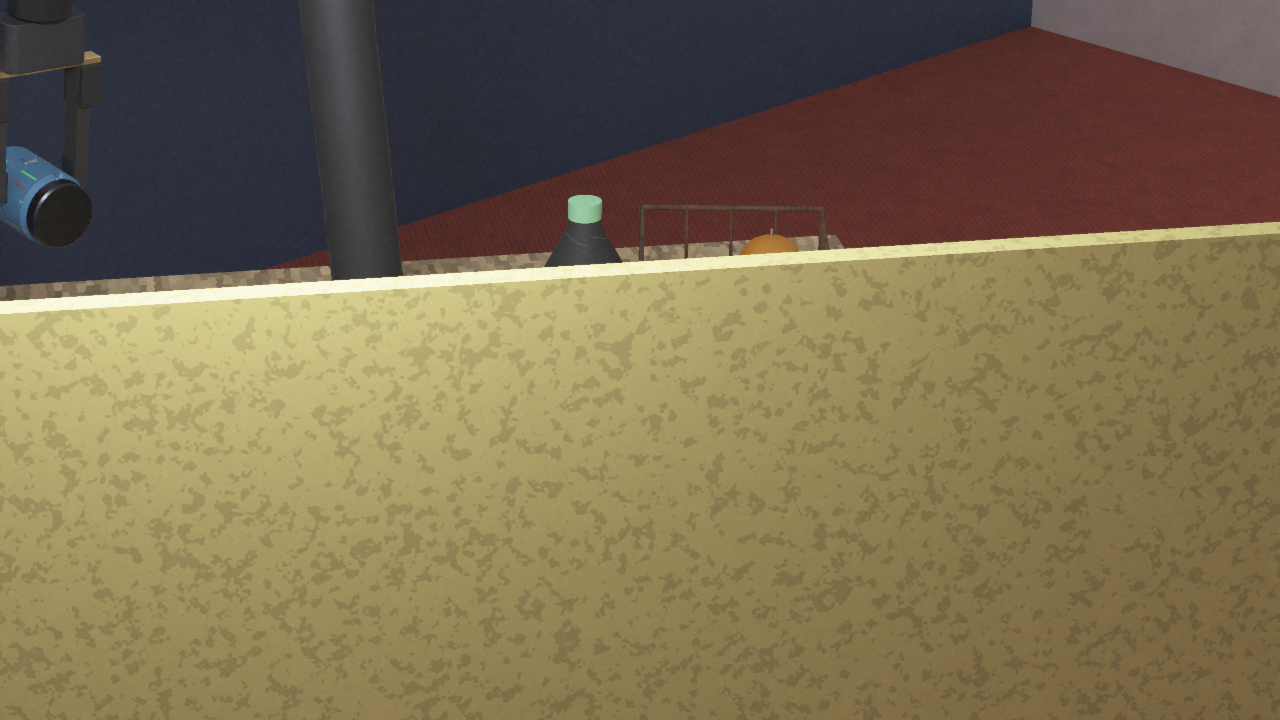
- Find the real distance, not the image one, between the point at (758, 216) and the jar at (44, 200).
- Approximately 3.09 m
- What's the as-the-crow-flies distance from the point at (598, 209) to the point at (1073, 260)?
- Approximately 0.77 m
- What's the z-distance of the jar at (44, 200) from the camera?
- Approximately 2.71 m
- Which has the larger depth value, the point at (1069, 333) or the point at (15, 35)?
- The point at (15, 35)
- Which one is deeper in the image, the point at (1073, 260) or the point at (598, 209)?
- The point at (598, 209)
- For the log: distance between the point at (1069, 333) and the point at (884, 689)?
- Approximately 0.28 m
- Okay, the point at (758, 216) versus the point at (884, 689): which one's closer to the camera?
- The point at (884, 689)
